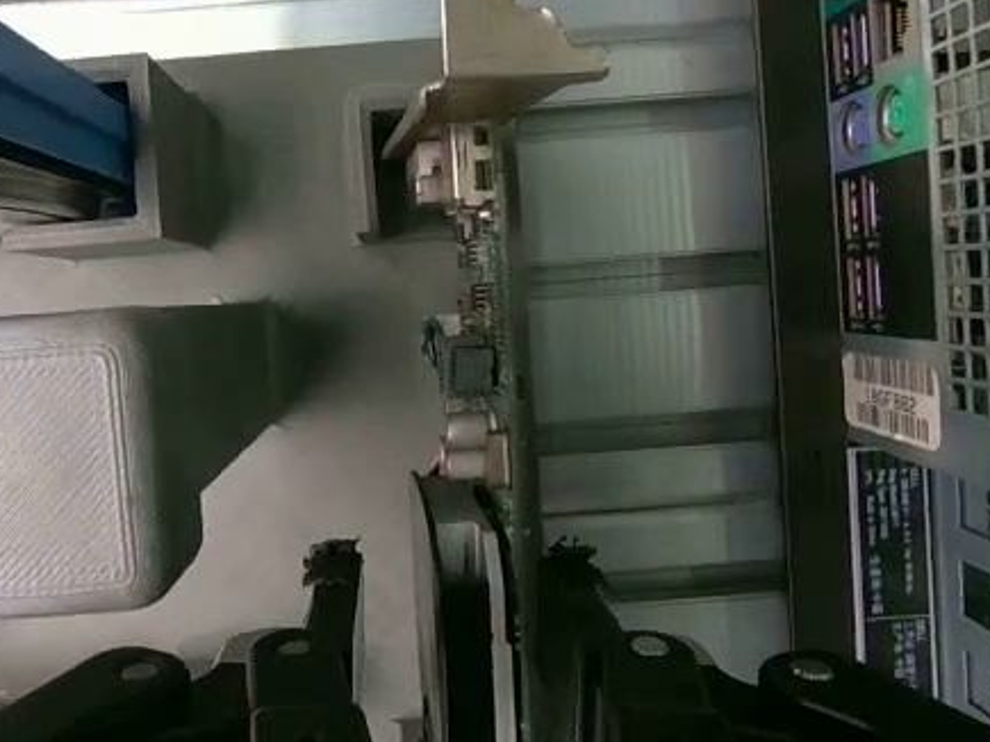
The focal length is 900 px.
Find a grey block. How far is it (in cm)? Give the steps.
Location: (51, 447)
Opposite edges: (66, 315), (87, 610)
Span in pixels = √((87 - 66)² + (610 - 315)²) = 296 px
Actual span ≈ 2.8 cm
Depth = focal length · actual span / span in pixels = 900 · 2.8 / 296 = 8.5 cm
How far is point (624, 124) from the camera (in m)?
0.224
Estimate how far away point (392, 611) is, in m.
0.224
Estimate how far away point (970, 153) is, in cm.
15.9
